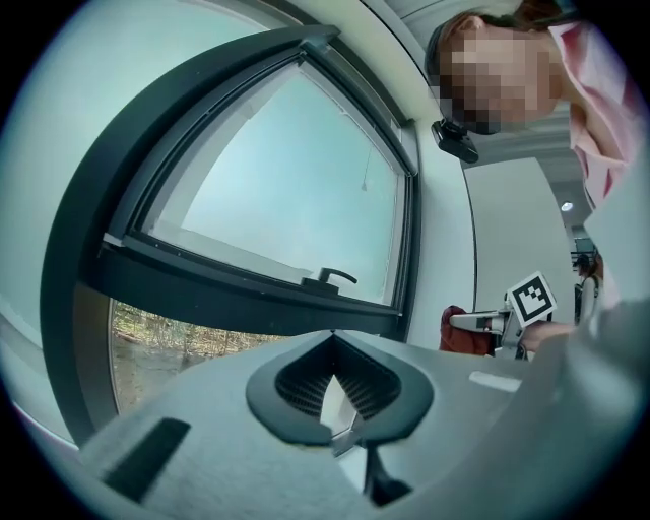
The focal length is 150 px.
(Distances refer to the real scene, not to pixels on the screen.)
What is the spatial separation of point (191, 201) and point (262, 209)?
150 millimetres

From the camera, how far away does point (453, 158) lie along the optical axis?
0.658m

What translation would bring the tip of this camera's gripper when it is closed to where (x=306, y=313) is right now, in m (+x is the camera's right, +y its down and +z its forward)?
(-0.057, 0.068, 0.208)

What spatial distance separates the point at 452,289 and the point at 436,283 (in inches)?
2.91

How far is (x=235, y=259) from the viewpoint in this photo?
28.7 centimetres

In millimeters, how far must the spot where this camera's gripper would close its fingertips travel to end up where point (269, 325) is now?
208

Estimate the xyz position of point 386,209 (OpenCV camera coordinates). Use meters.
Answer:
(0.278, -0.229, 0.699)

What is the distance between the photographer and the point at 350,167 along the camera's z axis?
532mm

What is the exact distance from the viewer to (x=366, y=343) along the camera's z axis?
0.086m

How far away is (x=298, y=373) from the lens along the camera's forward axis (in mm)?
70

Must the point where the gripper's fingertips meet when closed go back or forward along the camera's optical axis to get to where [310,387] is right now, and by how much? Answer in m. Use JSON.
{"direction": "back", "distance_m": 0.032}

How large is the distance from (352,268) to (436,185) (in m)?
0.698

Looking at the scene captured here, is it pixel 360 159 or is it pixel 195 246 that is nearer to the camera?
pixel 195 246

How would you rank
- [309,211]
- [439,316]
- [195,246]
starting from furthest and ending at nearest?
[439,316]
[309,211]
[195,246]

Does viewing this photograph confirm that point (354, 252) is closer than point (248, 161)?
No

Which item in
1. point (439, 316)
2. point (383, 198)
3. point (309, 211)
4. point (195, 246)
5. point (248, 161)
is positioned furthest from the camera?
point (383, 198)

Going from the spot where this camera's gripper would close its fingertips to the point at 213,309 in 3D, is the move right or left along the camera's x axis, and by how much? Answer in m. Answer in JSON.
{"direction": "left", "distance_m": 0.190}

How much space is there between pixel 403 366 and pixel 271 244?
13.24 inches

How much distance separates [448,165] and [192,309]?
119.1 centimetres

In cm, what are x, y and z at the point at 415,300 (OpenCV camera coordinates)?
(38.9, 19.3, 62.2)

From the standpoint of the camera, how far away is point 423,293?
0.611 m

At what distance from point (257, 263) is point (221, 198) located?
15.7 cm

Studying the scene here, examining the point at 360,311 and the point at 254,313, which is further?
the point at 360,311

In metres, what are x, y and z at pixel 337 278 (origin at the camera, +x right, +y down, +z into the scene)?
(0.028, 0.068, 0.473)

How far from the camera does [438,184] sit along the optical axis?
0.697m

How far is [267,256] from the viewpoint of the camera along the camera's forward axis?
13.12 inches

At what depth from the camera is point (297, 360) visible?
7.1 cm
